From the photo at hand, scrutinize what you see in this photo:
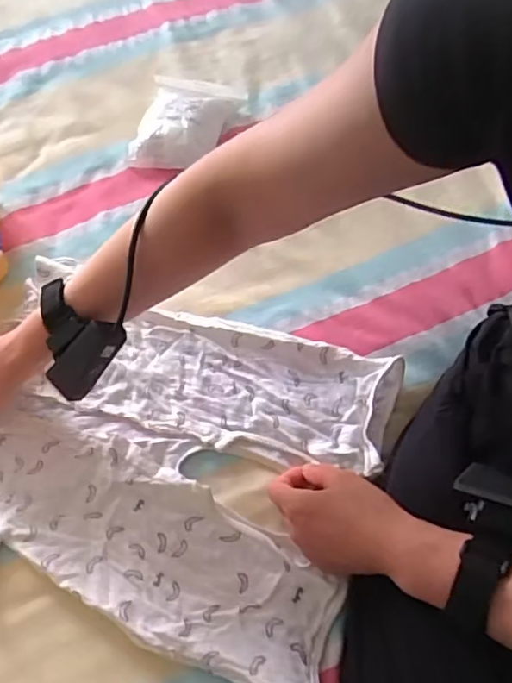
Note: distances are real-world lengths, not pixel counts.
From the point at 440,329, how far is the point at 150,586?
386 millimetres

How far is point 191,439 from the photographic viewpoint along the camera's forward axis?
52.7cm

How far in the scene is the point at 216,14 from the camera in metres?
0.882

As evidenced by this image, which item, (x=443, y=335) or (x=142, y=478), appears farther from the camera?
(x=443, y=335)

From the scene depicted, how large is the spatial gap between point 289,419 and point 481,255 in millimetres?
304

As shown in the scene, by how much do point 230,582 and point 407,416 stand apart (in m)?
0.233

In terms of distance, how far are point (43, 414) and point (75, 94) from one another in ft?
1.592

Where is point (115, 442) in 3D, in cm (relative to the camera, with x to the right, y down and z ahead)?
(-12.9, 9.3, 50.8)

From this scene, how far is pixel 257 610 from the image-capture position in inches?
18.08

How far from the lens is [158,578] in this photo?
1.515 feet

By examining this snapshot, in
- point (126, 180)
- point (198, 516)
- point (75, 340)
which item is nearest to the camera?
point (75, 340)

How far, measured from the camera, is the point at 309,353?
572 millimetres

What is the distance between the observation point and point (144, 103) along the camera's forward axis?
2.581 feet

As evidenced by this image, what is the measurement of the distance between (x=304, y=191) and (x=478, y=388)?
7.92 inches

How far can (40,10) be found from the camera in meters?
0.874

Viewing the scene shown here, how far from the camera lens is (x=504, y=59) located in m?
0.311

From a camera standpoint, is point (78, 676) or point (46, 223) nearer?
point (78, 676)

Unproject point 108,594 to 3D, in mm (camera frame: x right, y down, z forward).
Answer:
(-120, 207, 445)

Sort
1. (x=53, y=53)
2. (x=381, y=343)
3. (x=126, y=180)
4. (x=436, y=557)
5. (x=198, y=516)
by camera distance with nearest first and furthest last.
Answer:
(x=436, y=557), (x=198, y=516), (x=381, y=343), (x=126, y=180), (x=53, y=53)

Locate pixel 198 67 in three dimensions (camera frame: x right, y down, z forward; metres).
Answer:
(-0.084, -0.382, 0.821)

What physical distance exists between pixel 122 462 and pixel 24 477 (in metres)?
0.091

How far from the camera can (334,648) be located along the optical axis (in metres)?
0.467

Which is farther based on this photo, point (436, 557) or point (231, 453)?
point (231, 453)
